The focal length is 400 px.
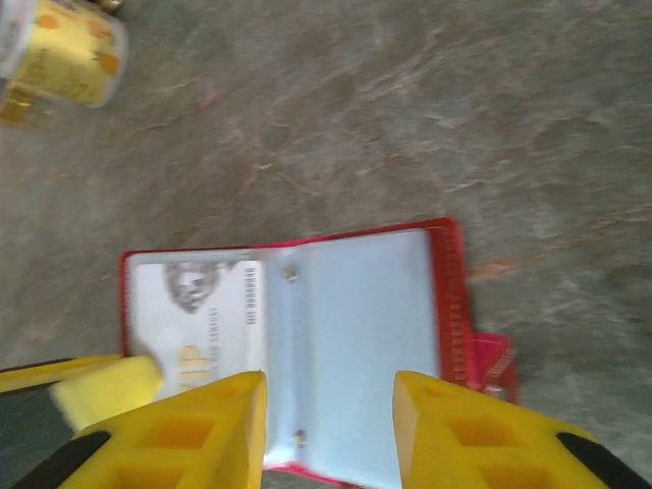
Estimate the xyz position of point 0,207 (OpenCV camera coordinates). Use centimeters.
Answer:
(-37.5, -3.9, 44.9)

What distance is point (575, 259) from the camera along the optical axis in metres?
0.124

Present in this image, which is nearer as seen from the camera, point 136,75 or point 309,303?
point 309,303

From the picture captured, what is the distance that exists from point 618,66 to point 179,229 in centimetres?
22.5

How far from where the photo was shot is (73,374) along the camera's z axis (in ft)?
0.488

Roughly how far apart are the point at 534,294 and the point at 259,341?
0.105m

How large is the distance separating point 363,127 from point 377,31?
0.044 meters

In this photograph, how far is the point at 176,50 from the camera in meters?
0.267

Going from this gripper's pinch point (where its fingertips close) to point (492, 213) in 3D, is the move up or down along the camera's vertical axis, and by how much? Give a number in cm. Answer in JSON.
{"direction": "up", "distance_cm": 4.5}

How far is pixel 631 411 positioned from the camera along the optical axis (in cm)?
11.3

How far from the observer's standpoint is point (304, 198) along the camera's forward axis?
0.191 m

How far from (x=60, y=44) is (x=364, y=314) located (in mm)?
286

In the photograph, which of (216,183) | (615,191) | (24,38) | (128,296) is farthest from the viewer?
(24,38)

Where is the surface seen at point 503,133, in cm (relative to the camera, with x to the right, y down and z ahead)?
(6.2, -3.8, 14.0)

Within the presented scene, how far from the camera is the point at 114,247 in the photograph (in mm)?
291

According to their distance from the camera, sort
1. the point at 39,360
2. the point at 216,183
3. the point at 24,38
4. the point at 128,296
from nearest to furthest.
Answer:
the point at 128,296, the point at 216,183, the point at 24,38, the point at 39,360

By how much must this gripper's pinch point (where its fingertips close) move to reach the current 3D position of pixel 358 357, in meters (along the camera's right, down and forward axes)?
(0.011, 0.010, 0.062)

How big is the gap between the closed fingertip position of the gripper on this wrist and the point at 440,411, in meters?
0.030

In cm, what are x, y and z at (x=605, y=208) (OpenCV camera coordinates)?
(8.5, -1.0, 12.1)

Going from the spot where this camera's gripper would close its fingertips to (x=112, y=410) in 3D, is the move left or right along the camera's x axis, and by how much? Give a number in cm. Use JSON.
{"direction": "left", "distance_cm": 8.1}

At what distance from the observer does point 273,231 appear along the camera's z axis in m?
0.200

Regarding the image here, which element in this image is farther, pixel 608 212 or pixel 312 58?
pixel 312 58

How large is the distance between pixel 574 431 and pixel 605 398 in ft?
0.222

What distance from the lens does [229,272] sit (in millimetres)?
170

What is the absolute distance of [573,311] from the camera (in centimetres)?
12.3

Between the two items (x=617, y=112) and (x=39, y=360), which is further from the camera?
(x=39, y=360)

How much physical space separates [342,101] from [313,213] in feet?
0.175
